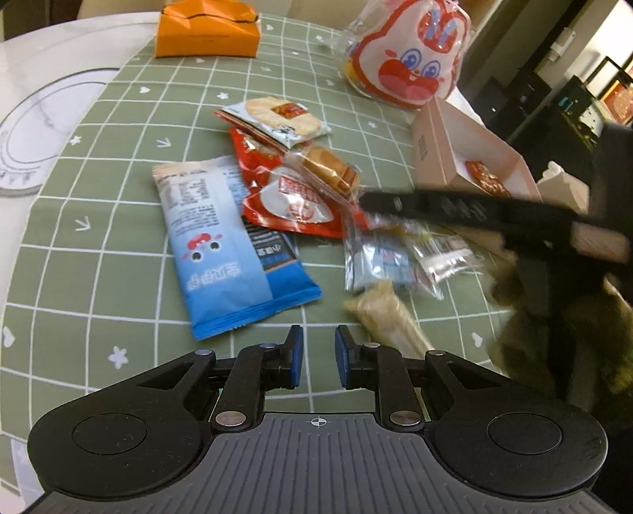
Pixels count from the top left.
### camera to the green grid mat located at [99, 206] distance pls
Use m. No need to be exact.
0.19

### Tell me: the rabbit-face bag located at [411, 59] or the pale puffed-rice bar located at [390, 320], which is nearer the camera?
pale puffed-rice bar

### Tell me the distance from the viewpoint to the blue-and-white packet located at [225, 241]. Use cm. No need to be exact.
20

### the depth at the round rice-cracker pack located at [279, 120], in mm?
271

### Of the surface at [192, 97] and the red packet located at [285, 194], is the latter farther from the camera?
no

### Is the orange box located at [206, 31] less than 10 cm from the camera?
no

